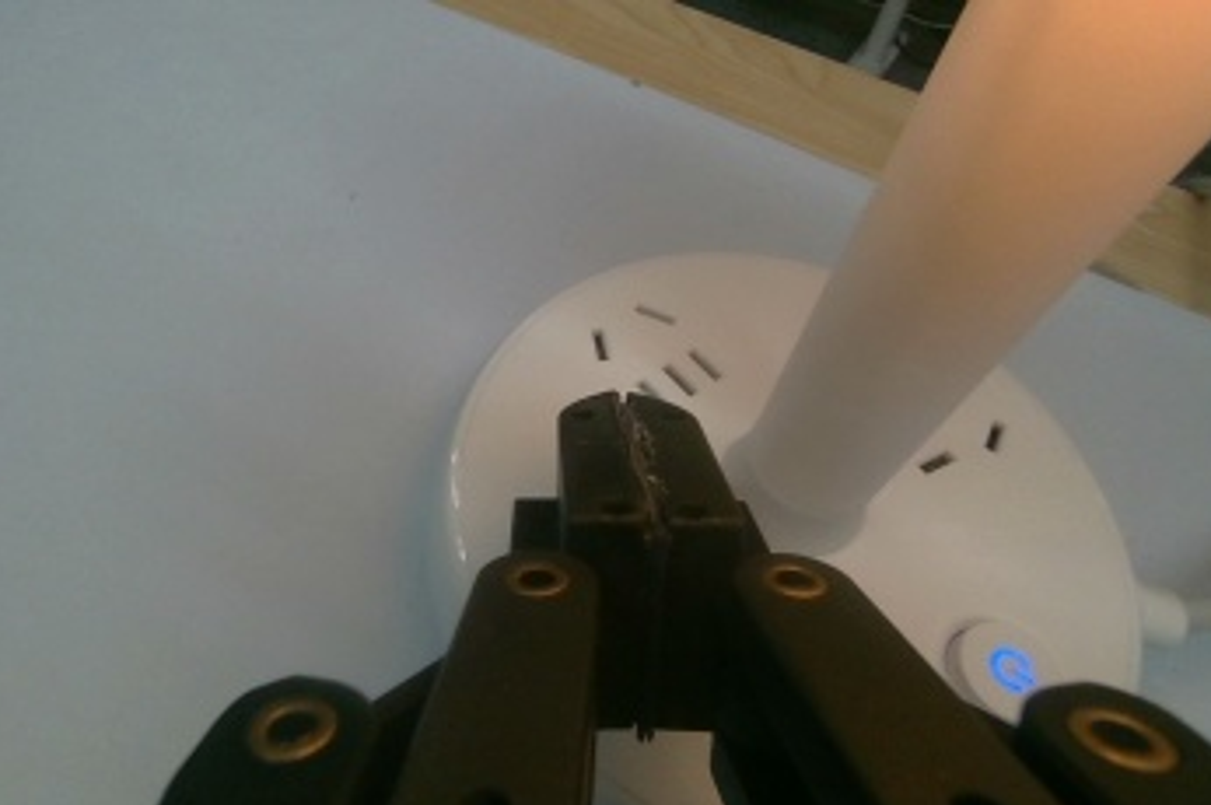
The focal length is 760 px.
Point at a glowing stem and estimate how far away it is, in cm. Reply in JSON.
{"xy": [925, 246], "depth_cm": 7.6}
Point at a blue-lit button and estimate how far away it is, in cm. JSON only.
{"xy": [1009, 670], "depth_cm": 11.2}
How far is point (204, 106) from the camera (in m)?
0.219
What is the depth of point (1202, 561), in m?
0.162
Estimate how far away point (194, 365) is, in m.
0.167
